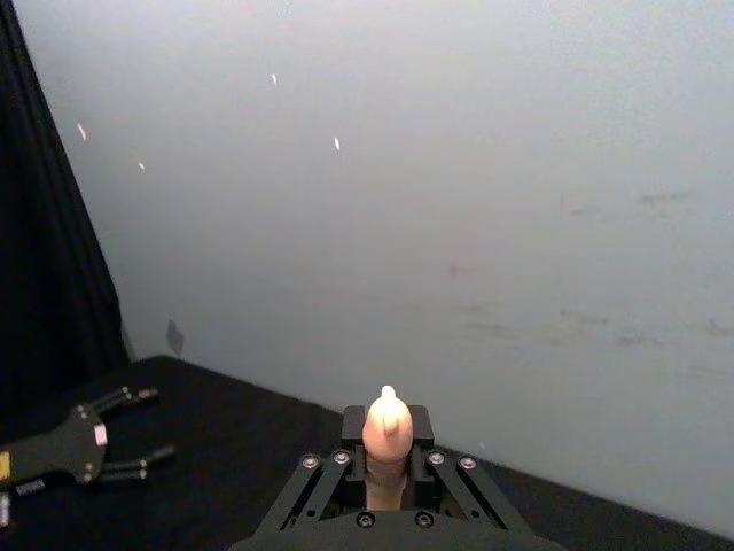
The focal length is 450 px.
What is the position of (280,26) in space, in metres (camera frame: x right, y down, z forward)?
(-0.093, -0.276, 0.498)

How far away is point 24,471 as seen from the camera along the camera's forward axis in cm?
37.0

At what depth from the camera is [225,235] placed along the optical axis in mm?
676

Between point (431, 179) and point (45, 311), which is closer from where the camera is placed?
point (431, 179)

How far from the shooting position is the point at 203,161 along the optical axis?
2.141 feet

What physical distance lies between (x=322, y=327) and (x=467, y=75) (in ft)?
1.17

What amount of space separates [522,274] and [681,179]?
144mm

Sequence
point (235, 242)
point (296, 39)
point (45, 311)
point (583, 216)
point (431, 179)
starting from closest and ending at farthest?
point (583, 216)
point (431, 179)
point (296, 39)
point (235, 242)
point (45, 311)

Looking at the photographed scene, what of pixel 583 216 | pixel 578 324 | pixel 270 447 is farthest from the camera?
pixel 270 447

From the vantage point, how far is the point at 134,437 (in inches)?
25.31

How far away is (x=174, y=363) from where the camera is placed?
2.851 ft

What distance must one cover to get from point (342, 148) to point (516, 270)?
0.23 m

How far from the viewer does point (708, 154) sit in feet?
1.02

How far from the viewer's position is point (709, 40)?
29.4cm

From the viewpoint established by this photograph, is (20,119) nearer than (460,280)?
No

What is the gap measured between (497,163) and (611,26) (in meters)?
0.13

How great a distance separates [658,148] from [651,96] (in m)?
0.04

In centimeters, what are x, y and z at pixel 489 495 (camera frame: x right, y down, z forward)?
(3.3, 5.9, 12.0)

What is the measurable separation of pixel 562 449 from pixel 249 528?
323 millimetres

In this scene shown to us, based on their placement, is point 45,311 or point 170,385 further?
point 45,311

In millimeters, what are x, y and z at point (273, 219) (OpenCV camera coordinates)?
(-121, -75, 602)

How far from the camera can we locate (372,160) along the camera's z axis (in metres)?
0.48

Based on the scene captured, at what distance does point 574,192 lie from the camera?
1.215 feet
